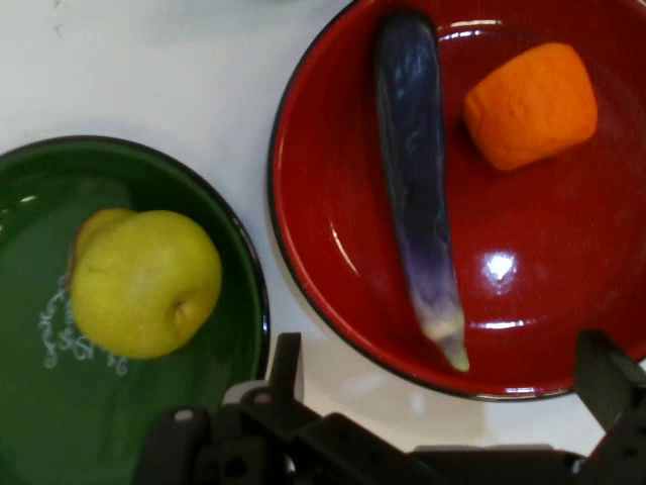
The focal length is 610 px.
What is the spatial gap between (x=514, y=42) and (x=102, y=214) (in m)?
0.259

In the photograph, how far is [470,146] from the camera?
0.363 metres

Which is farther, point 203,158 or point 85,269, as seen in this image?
point 203,158

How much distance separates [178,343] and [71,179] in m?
0.130

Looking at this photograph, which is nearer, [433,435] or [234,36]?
[433,435]

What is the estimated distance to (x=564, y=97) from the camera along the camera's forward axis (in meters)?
0.297

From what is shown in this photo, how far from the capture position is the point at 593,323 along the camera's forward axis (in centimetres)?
32.9

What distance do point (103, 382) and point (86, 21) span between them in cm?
23.2

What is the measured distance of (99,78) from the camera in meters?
0.394

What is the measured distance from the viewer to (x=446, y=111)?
36.7 centimetres

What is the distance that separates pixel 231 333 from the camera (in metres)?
0.349

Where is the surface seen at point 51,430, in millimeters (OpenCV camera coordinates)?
(-154, 108, 350)

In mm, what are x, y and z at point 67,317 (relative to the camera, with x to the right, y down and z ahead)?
(-151, 45, 362)

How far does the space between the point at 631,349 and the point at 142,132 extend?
30.1 cm

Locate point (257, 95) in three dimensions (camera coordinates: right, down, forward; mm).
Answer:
(-41, -92, 384)

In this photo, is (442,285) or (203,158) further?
(203,158)

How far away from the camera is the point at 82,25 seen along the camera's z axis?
40.2 cm

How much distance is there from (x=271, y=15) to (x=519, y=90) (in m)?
0.174

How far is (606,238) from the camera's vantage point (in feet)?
1.139

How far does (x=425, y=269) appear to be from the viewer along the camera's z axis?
31.3 centimetres

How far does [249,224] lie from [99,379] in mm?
124
